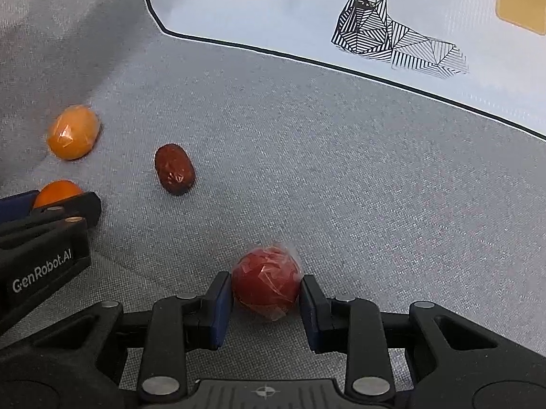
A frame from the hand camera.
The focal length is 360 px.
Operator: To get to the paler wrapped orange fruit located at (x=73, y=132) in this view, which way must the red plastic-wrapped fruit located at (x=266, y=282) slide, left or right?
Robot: left
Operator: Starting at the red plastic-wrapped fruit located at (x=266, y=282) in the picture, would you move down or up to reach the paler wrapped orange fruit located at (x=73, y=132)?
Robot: up
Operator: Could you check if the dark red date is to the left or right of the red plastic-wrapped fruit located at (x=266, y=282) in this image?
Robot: left
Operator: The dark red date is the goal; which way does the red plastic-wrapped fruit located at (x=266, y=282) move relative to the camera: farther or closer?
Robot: farther
